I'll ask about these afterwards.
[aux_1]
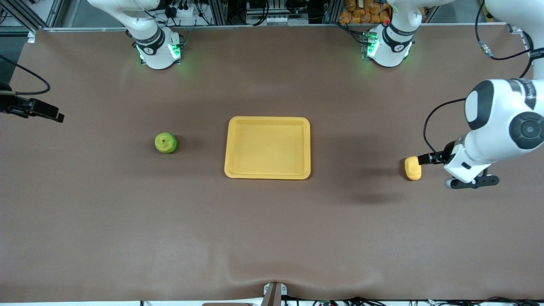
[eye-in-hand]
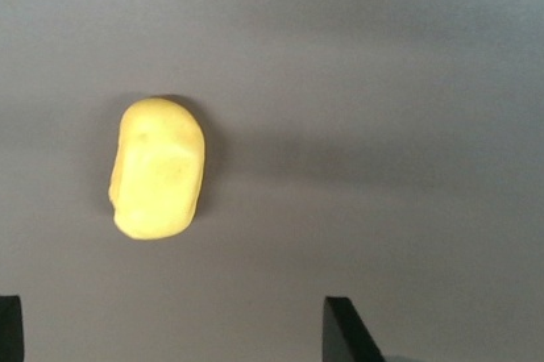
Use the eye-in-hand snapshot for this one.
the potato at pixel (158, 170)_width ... 5.3 cm
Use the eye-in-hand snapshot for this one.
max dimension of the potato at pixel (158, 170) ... 8.7 cm
